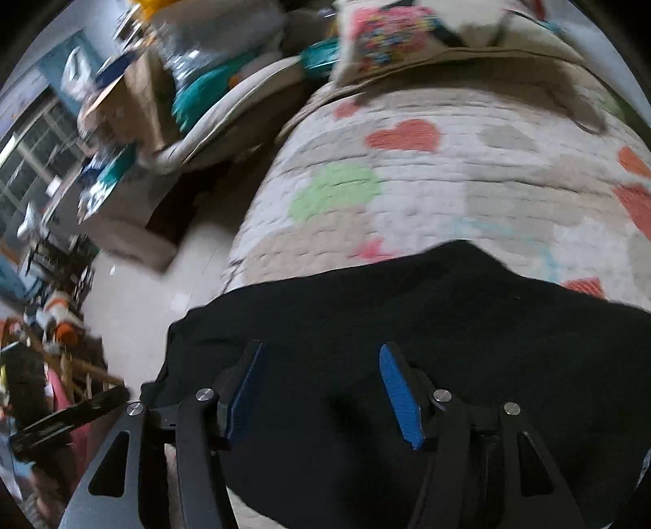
Who is nearer to the camera, the spot at pixel <423, 83> or the spot at pixel <179, 229>? Tell me briefly.
Answer: The spot at pixel <423, 83>, I think.
I'm trying to figure out if the spot at pixel <527, 221> or the spot at pixel <525, 315> is closer to the camera. Which? Tell me briefly.
Answer: The spot at pixel <525, 315>.
depth of the spot at pixel <479, 319>
[inches] Tell me briefly.
Answer: Depth: 5.1 inches.
